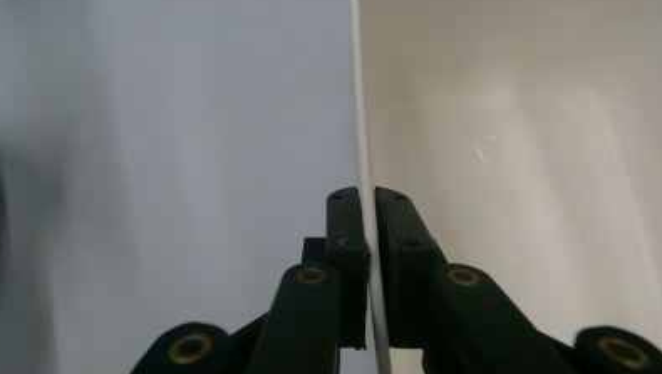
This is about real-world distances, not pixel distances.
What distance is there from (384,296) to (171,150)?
0.197 metres

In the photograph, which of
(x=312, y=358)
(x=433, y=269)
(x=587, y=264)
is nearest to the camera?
(x=312, y=358)

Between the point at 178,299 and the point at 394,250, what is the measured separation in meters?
0.182

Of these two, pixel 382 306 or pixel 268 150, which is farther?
pixel 268 150

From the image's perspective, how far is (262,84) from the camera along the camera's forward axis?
24.2 centimetres

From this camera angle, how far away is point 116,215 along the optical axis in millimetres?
225

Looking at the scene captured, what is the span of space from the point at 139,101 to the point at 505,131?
0.235m

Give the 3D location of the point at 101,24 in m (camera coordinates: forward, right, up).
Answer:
(0.254, -0.161, 0.114)

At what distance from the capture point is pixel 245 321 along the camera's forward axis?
0.211 metres

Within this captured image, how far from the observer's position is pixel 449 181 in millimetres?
218

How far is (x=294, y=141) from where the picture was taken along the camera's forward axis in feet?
0.766

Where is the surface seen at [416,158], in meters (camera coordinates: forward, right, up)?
(0.222, 0.052, 0.017)

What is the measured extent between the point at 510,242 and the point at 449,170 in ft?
0.176

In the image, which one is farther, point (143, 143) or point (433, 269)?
point (143, 143)

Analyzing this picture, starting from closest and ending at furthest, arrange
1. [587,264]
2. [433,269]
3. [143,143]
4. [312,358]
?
[312,358], [433,269], [587,264], [143,143]

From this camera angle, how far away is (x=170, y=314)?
212mm

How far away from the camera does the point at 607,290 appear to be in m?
0.201

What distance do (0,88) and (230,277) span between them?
205mm

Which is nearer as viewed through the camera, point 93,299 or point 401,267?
point 401,267

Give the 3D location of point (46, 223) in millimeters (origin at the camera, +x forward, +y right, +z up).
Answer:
(224, -178, -23)

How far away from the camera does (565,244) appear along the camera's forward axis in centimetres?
20.9

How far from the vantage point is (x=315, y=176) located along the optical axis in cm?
22.8

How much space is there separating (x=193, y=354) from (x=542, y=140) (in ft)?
0.747
